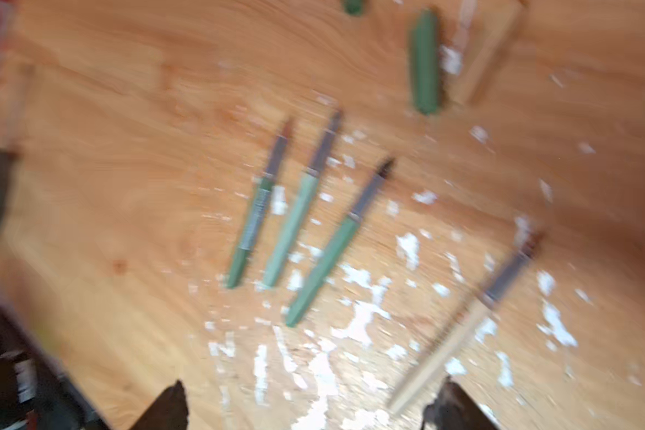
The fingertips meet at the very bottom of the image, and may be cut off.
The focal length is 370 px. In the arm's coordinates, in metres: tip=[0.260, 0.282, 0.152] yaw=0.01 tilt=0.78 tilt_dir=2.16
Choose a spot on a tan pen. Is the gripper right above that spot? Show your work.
Tan pen: pixel (464, 324)
Where the gripper would land: (427, 326)
Gap right in the image ~ 0.020 m
Gap up in the image ~ 0.002 m
Image right, in the arm's axes = (cos(yaw), sin(yaw)) = (cos(0.01), sin(0.01)) = (1.000, 0.010)
Image up, in the arm's axes = (-sin(yaw), cos(yaw)) = (-0.010, 1.000)
Move = gap right * image right + gap up * image up = 0.020 * (1.000, 0.010) + 0.002 * (-0.010, 1.000) = (0.020, 0.002) m
New position = tip + move = (0.260, 0.282) + (0.020, 0.002) = (0.280, 0.284) m
Length of the move = sqrt(0.020**2 + 0.002**2) = 0.02010 m
Lined up (within 0.02 m)? 0.02010 >= 0.02, so no
